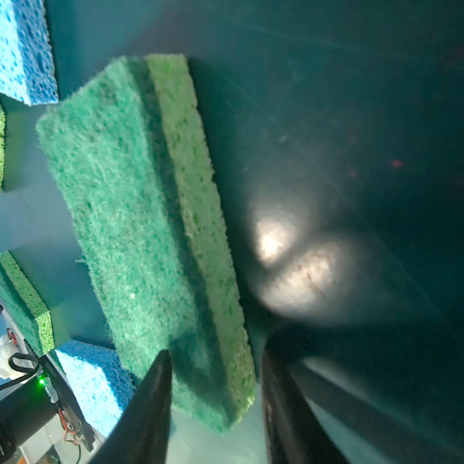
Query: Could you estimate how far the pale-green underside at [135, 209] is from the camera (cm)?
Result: 7.9 cm
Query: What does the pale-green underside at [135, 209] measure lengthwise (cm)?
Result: 10.8 cm
